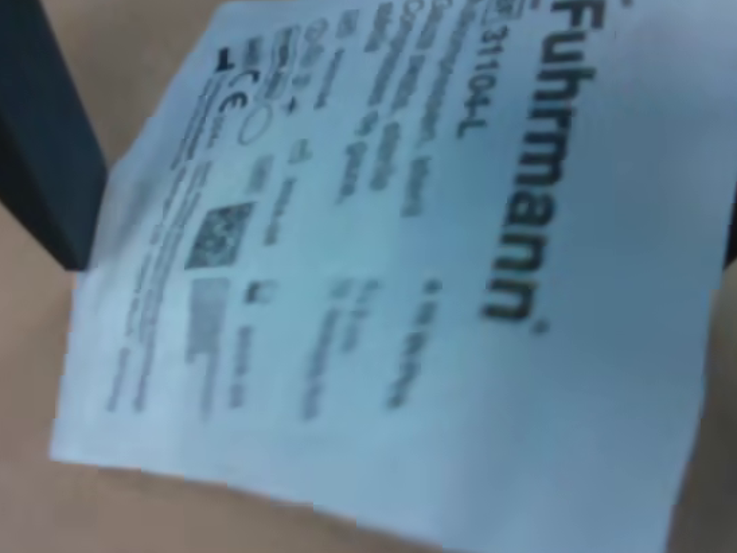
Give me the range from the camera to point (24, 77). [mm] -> approximately 93 mm
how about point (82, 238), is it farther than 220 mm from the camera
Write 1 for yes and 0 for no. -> 0
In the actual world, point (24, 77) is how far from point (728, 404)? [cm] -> approximately 10.6 cm
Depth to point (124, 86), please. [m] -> approximately 0.140 m
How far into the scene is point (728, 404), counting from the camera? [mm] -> approximately 125 mm
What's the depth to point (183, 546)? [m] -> approximately 0.110 m
